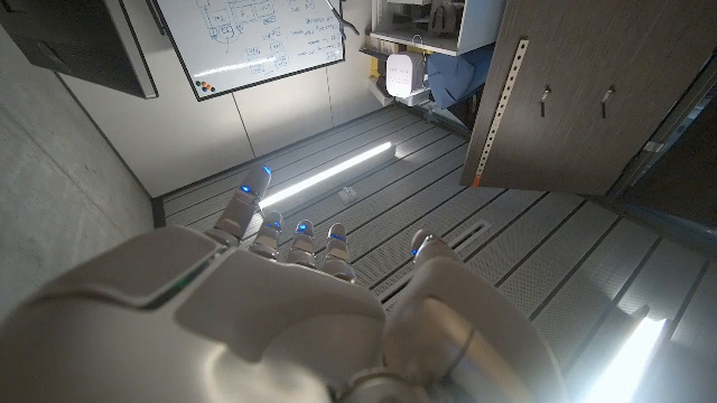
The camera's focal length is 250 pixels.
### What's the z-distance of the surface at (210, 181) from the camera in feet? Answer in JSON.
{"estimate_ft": 7.1}

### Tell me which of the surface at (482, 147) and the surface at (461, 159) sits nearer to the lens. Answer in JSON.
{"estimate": "surface at (482, 147)"}

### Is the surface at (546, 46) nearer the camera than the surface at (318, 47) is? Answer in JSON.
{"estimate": true}

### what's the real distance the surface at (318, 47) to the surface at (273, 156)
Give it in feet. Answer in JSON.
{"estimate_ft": 3.2}

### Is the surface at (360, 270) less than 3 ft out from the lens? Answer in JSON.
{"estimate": false}

